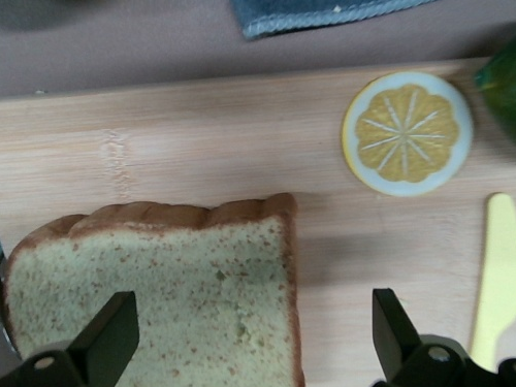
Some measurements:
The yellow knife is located 0.13 m from the end effector's fingertips.
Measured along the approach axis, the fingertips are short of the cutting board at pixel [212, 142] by 0.03 m.
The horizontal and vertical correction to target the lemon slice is 0.07 m to the right and 0.07 m up.
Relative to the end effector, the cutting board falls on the left.
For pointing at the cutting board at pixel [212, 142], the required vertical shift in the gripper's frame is up.
